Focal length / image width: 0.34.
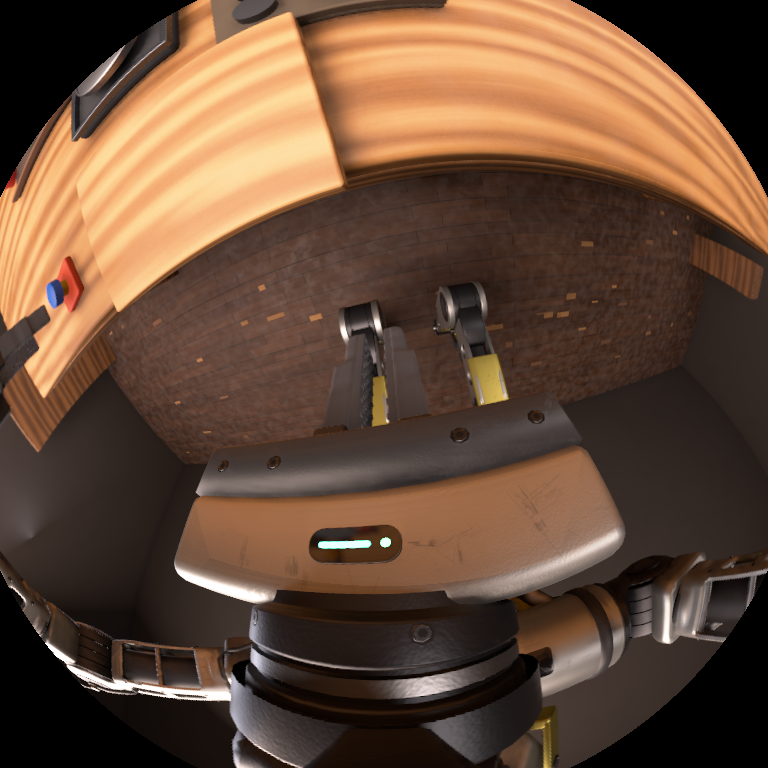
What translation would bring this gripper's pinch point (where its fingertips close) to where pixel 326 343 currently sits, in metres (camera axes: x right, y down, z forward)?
(-0.247, -0.154, 0.942)

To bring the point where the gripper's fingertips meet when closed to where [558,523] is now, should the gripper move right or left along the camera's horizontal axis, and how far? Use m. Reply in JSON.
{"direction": "right", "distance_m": 0.036}

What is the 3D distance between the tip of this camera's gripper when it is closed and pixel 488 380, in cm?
39.1

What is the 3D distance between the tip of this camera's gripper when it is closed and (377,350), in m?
0.390

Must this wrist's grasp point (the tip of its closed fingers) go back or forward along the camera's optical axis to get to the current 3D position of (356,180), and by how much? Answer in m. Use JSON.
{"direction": "forward", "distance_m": 0.030}

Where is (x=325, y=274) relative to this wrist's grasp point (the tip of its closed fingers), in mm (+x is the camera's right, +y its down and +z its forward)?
(-220, -396, 756)

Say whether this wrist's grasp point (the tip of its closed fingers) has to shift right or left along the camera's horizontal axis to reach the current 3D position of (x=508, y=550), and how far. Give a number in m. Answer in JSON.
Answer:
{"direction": "right", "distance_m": 0.025}

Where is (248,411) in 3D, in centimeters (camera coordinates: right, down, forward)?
(-78.0, 15.8, 133.5)

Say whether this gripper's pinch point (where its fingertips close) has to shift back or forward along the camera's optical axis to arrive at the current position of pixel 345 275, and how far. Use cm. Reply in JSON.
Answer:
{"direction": "forward", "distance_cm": 76.3}

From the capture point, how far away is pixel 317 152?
0.106 metres

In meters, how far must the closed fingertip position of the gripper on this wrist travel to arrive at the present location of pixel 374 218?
0.847

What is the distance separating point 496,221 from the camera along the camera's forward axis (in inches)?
30.51

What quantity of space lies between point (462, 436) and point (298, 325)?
3.542 ft

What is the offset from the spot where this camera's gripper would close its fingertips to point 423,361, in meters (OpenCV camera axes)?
(0.184, -0.080, 1.013)

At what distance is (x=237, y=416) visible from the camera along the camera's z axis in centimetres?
136.0

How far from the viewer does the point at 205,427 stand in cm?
142.6

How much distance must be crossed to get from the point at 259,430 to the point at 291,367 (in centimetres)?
55.7

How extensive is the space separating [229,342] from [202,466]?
1.315 m

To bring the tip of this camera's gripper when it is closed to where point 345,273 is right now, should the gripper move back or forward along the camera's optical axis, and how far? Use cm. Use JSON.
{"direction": "forward", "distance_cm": 75.8}

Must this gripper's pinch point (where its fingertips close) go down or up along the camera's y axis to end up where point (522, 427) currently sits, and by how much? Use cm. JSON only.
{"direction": "down", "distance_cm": 3.3}
